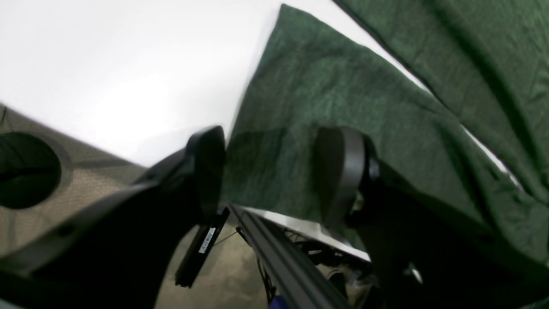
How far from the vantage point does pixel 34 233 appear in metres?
0.73

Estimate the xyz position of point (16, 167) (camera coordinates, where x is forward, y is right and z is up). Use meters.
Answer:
(0.660, -0.760, -0.031)

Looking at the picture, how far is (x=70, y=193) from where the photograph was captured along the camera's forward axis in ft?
2.47

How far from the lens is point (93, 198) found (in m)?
0.78

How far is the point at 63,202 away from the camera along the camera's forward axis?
0.75 metres

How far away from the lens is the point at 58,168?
715 millimetres

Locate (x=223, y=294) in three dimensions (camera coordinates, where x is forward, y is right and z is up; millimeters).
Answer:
(988, -236, -584)

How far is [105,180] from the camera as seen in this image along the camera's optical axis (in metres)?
0.78

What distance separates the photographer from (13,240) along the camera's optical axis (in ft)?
2.35

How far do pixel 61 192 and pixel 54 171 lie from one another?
0.272 feet

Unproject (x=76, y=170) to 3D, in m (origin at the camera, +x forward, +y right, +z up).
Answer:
(0.748, -0.656, -0.044)

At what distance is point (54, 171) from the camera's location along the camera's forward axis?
2.318 ft

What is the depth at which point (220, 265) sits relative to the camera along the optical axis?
96.3 cm
